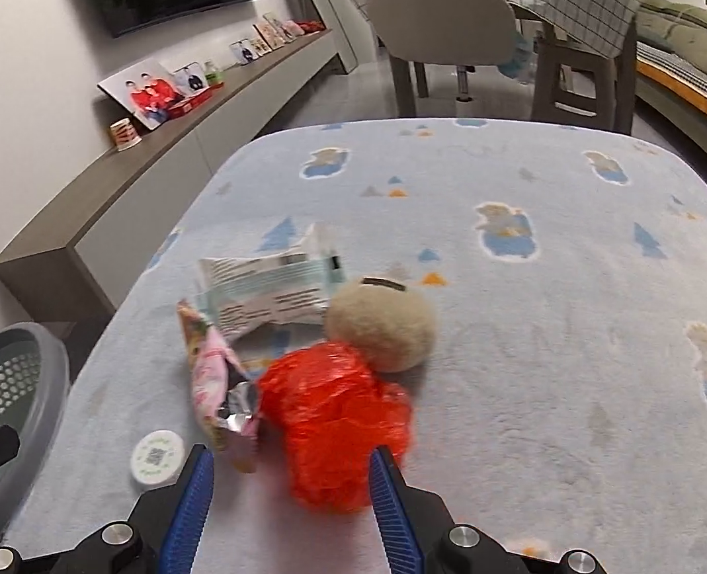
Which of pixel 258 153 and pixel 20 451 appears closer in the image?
pixel 20 451

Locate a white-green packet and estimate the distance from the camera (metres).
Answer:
[269, 291], 0.264 metres

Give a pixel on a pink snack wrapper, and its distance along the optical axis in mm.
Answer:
[216,377], 199 mm

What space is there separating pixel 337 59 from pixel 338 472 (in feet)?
10.372

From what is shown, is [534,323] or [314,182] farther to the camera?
[314,182]

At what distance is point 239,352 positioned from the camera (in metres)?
0.272

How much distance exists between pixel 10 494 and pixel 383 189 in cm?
42.9

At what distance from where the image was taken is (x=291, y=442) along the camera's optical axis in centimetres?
16.7

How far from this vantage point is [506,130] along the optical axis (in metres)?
0.513

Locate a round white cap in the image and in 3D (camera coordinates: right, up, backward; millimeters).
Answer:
(158, 457), at (-113, -98, -202)

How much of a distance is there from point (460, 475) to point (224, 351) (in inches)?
5.76

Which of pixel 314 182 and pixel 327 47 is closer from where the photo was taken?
pixel 314 182

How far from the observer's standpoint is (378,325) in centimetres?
20.3

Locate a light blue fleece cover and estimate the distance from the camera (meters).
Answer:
(553, 284), 0.285 meters

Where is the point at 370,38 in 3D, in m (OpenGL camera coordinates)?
(0.230, 2.155, -3.037)

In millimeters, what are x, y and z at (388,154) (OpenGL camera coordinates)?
(46, 162, -478)

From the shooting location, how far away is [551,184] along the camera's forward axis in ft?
1.295

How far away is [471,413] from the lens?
21.7 centimetres

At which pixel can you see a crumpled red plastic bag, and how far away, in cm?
(335, 430), 13.5 cm

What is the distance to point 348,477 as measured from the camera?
5.24 inches

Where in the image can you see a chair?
(441, 26)

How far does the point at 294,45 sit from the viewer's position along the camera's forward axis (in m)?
2.001

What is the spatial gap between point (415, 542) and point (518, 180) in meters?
0.411
